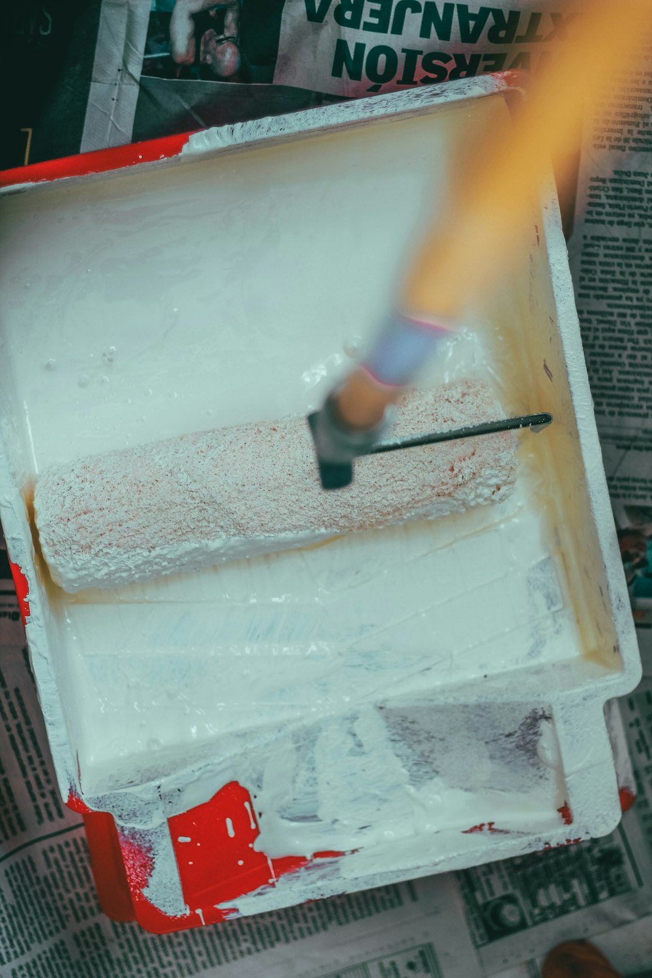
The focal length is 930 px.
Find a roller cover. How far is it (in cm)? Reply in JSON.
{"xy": [257, 493], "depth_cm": 43.4}
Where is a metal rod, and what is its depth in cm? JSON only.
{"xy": [464, 431], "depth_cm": 41.0}
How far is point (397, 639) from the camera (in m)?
0.456
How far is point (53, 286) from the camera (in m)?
0.451
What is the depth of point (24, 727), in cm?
52.0
